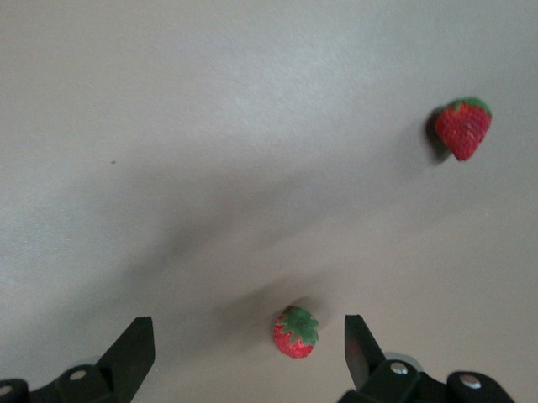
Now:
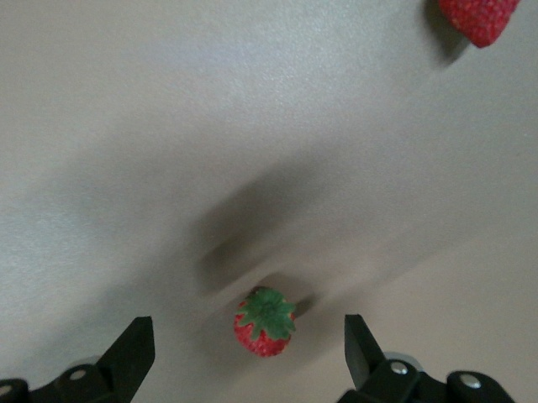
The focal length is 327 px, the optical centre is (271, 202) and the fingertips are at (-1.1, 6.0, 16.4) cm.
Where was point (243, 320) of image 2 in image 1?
[283, 330]
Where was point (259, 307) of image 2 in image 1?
[295, 321]
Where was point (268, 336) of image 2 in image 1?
[302, 342]
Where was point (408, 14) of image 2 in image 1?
[414, 130]
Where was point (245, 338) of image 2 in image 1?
[283, 343]
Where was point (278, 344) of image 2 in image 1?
[308, 349]
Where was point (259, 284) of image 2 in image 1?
[292, 304]
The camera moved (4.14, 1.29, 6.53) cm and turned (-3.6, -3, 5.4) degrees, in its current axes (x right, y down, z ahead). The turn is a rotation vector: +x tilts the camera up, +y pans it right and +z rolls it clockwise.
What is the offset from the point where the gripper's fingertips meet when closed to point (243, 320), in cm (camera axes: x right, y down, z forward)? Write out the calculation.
In image 1: (283, 330)
Lens distortion: small
With the camera's turn undone = (283, 330) rotated by (3.6, 3, -5.4) degrees = (311, 305)
Shift in x = 311 - 243 = 68 px
Pixels from centre = 311 - 271 = 40 px
Depth = (focal length * move right - pixels from centre * move ahead) / shift = (327 * 4.14 - 40 * 6.53) / 68 = (1353.78 - 261.2) / 68 = 1092.58 / 68 = 16.1 cm
Right of the camera = (x - centre x) * depth / focal length = (243 - 271) * 16.1 / 327 = -1.4 cm
Down from the camera = (y - centre y) * depth / focal length = (320 - 202) * 16.1 / 327 = 5.8 cm
From the fingertips = (right, down, depth) - fingertips = (-1.4, 5.8, 16.1) - (-1.1, 6.0, 16.4) = (-0.3, -0.2, -0.3) cm
Is that point where the fingertips would close? yes
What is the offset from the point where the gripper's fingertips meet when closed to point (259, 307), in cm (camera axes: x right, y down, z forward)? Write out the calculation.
In image 1: (295, 321)
Lens distortion: small
With the camera's turn undone = (295, 321) rotated by (3.6, 3, -5.4) degrees = (322, 295)
Shift in x = 322 - 259 = 63 px
Pixels from centre = 322 - 271 = 51 px
Depth = (focal length * move right - pixels from centre * move ahead) / shift = (327 * 4.14 - 51 * 6.53) / 63 = (1353.78 - 333.03) / 63 = 1020.75 / 63 = 16.2 cm
Right of the camera = (x - centre x) * depth / focal length = (259 - 271) * 16.2 / 327 = -0.6 cm
Down from the camera = (y - centre y) * depth / focal length = (307 - 202) * 16.2 / 327 = 5.2 cm
From the fingertips = (right, down, depth) - fingertips = (-0.6, 5.2, 16.2) - (-1.1, 6.0, 16.4) = (0.5, -0.8, -0.2) cm
Is that point where the fingertips would close? yes
